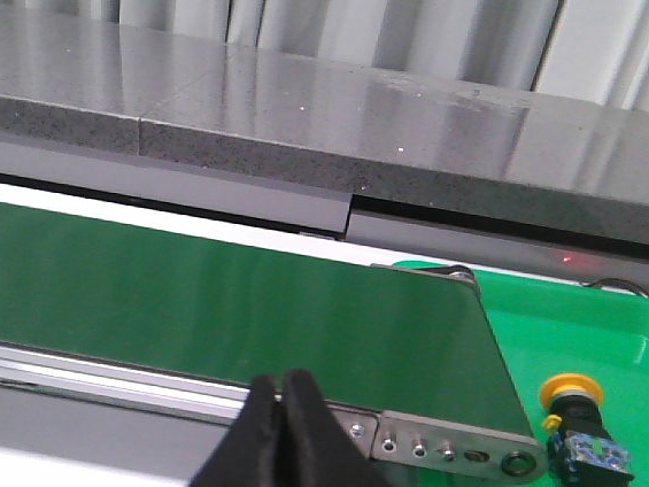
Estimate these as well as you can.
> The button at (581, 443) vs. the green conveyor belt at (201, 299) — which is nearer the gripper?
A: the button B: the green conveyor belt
B: the green conveyor belt
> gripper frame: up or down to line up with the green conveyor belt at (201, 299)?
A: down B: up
A: down
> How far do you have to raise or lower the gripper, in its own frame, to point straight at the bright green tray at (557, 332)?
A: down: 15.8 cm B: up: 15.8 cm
A: down: 15.8 cm
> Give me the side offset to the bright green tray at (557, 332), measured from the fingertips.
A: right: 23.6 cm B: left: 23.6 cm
A: right: 23.6 cm
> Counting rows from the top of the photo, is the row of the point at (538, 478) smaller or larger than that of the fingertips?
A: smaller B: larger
B: larger
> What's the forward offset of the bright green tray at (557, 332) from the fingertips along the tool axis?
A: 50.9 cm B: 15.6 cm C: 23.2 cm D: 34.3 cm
D: 34.3 cm
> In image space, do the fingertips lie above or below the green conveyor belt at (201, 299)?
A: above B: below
B: below
